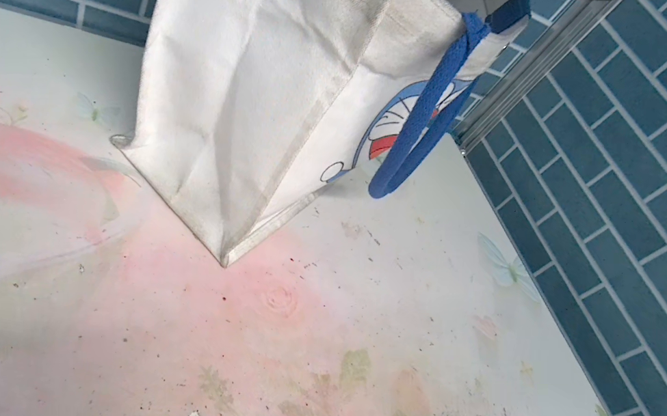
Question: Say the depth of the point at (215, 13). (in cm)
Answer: Somewhere near 33.6 cm.

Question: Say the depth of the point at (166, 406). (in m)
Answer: Maybe 0.293 m.

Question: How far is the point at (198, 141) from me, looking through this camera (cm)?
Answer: Roughly 39.0 cm from the viewpoint.

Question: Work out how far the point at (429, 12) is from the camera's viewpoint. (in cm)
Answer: Close to 30.9 cm.

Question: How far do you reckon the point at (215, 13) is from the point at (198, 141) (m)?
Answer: The distance is about 0.095 m.

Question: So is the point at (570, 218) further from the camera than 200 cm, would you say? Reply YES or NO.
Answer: NO

